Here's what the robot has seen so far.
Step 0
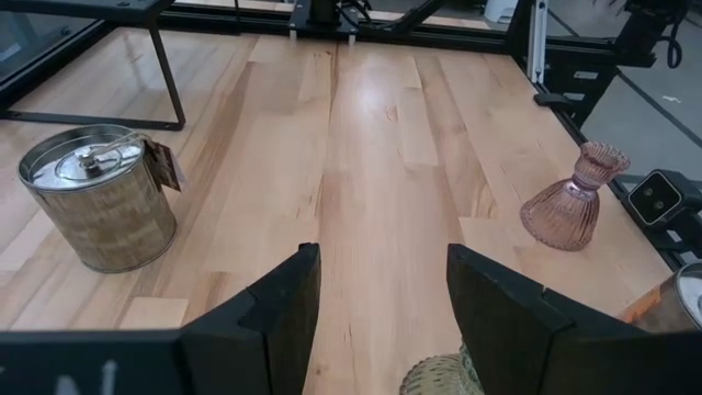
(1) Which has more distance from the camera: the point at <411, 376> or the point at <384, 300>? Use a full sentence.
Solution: Between the point at <411, 376> and the point at <384, 300>, the one that lies farther from the camera is the point at <384, 300>.
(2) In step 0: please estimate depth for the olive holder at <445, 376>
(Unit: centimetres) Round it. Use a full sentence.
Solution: Along the camera's viewing axis, the olive holder at <445, 376> is 23 centimetres out.
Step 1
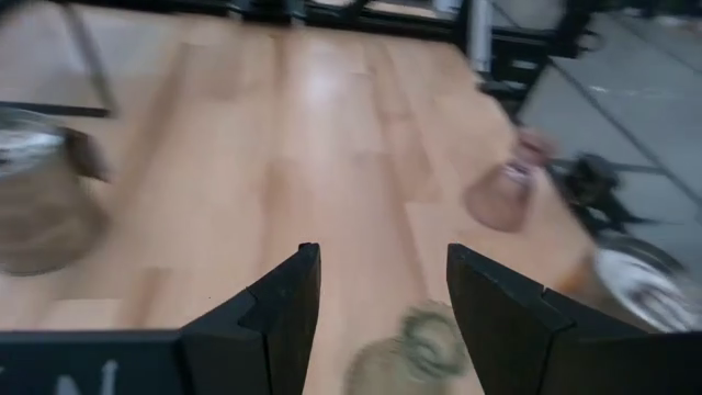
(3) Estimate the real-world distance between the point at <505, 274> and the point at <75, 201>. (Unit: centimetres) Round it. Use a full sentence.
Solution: In the real scene, the point at <505, 274> and the point at <75, 201> are separated by 29 centimetres, point to point.
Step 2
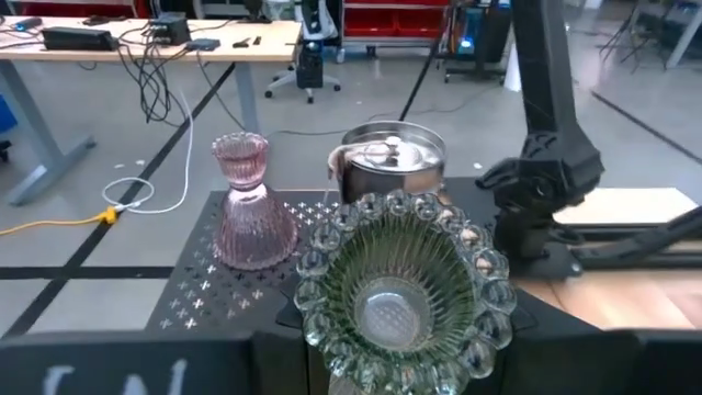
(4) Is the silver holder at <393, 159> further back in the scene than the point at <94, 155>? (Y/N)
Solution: N
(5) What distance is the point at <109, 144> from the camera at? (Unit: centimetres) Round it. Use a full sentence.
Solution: The range from the camera to the point at <109, 144> is 241 centimetres.
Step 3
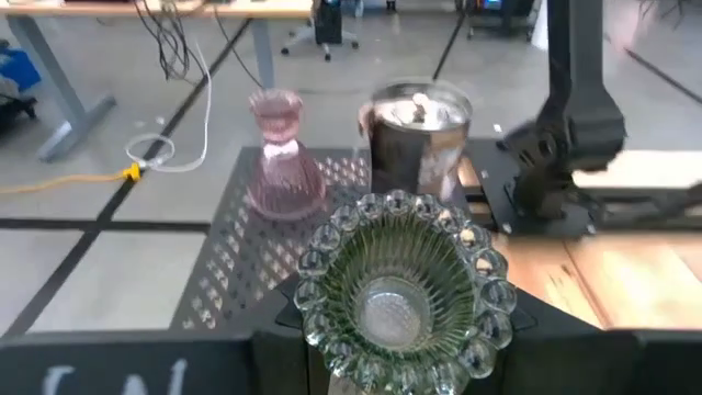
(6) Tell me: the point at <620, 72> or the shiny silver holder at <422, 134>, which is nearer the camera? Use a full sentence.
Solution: Between the point at <620, 72> and the shiny silver holder at <422, 134>, the lens is nearest to the shiny silver holder at <422, 134>.
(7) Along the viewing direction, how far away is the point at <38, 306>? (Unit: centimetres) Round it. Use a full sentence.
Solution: The distance from the camera to the point at <38, 306> is 128 centimetres.
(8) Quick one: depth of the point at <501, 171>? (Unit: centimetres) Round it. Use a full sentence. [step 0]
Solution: The camera sees the point at <501, 171> at a depth of 42 centimetres.
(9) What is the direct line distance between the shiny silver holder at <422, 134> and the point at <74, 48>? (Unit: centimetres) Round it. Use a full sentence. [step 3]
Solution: Going straight from the shiny silver holder at <422, 134> to the point at <74, 48> covers 398 centimetres.
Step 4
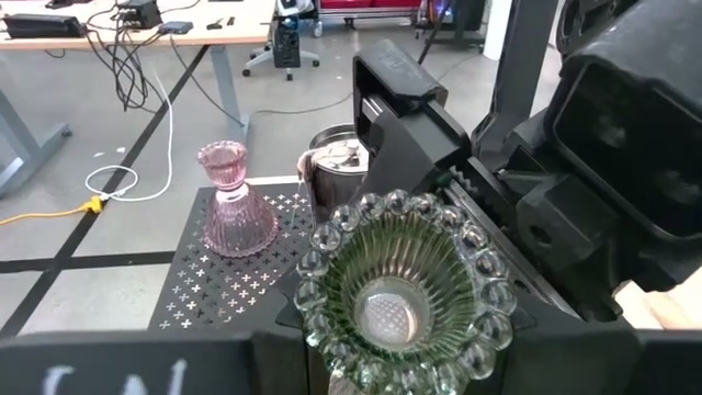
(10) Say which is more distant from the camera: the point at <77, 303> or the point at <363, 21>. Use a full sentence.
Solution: Comparing the point at <77, 303> with the point at <363, 21>, the object at greater depth is the point at <363, 21>.
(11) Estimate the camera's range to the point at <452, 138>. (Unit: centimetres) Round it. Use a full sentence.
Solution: The image puts the point at <452, 138> at a depth of 12 centimetres.
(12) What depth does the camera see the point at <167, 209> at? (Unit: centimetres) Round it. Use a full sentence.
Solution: The camera sees the point at <167, 209> at a depth of 177 centimetres.
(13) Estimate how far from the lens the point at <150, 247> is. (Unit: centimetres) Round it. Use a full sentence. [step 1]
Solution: In camera coordinates, the point at <150, 247> has a depth of 29 centimetres.
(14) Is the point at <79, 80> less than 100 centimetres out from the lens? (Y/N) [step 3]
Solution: N
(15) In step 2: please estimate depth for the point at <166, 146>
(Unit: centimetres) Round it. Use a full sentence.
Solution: The z-distance from the camera to the point at <166, 146> is 238 centimetres.
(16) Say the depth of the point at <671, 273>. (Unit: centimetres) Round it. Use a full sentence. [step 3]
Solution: The point at <671, 273> lies at roughly 42 centimetres from the camera.
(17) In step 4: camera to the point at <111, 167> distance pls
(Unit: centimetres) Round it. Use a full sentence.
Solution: The point at <111, 167> has a depth from the camera of 204 centimetres.
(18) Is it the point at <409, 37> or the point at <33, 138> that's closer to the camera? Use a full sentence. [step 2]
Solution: Between the point at <409, 37> and the point at <33, 138>, the lens is nearest to the point at <33, 138>.
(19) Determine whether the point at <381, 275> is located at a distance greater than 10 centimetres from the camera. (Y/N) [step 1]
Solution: Y
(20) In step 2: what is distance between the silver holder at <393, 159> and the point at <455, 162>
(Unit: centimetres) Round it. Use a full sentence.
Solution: The Euclidean distance from the silver holder at <393, 159> to the point at <455, 162> measures 225 centimetres.
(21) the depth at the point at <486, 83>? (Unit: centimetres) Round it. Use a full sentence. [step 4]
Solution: From the lens, the point at <486, 83> is about 312 centimetres away.
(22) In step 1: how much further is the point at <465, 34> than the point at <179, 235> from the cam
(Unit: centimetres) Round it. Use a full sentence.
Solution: The range offset of the point at <465, 34> beyond the point at <179, 235> is 37 centimetres.
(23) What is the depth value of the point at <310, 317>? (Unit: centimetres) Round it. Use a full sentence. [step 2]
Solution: The distance from the camera to the point at <310, 317> is 6 centimetres.
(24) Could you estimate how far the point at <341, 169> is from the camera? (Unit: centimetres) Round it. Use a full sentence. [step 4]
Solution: Along the camera's viewing axis, the point at <341, 169> is 28 centimetres out.
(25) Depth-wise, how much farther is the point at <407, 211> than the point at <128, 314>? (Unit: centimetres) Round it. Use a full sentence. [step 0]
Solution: The difference in camera distance, the point at <407, 211> minus the point at <128, 314>, is 10 centimetres.
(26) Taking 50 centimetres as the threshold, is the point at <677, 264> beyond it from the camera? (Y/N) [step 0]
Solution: N
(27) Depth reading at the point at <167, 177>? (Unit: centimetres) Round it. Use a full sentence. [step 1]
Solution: The distance from the camera to the point at <167, 177> comes out to 34 centimetres.
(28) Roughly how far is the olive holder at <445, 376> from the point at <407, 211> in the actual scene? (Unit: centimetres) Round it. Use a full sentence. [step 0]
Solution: As the crow flies, the olive holder at <445, 376> to the point at <407, 211> is 17 centimetres.
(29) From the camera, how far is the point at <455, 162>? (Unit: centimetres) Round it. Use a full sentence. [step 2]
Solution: From the lens, the point at <455, 162> is about 239 centimetres away.
